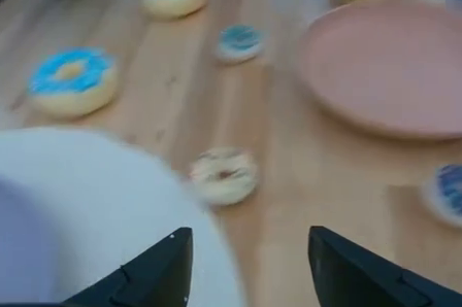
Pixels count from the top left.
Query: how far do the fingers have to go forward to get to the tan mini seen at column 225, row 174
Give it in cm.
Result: approximately 13.0 cm
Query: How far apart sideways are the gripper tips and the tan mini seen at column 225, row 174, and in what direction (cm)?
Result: 0.9 cm left
